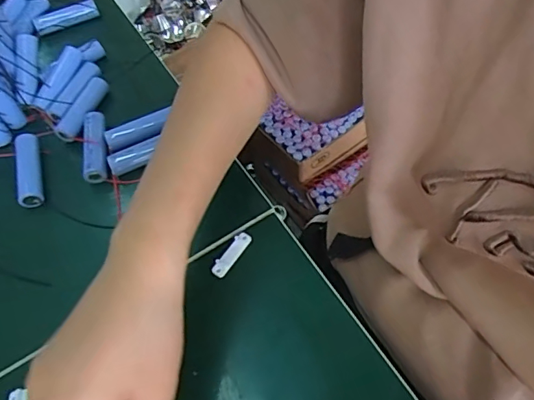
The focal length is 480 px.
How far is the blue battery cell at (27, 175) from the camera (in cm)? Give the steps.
Endpoints: (27, 133), (31, 208)
True span: about 6.2 cm
Span in the image = sqrt((31 - 27)^2 + (208 - 133)^2) = 75 px
Depth = focal length * true span / span in the image = 480 * 6.2 / 75 = 39.7 cm
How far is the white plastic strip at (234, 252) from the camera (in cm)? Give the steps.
Endpoints: (248, 234), (214, 275)
True span: about 3.9 cm
Span in the image = sqrt((248 - 214)^2 + (275 - 234)^2) = 53 px
Depth = focal length * true span / span in the image = 480 * 3.9 / 53 = 35.3 cm
